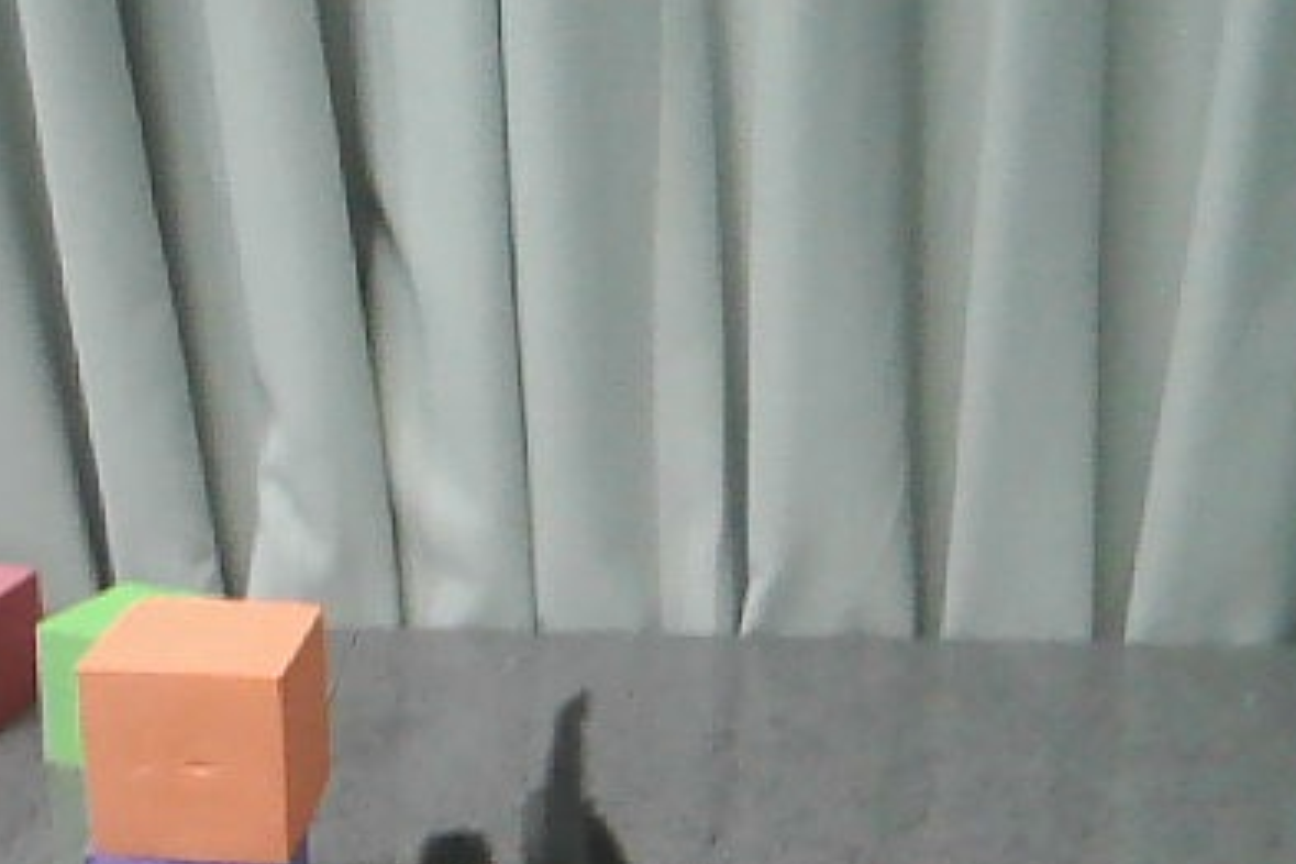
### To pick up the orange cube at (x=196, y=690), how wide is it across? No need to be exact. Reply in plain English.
Just about 0.08 m.

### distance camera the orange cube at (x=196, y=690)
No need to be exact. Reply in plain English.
The camera is 0.47 m from the orange cube at (x=196, y=690).

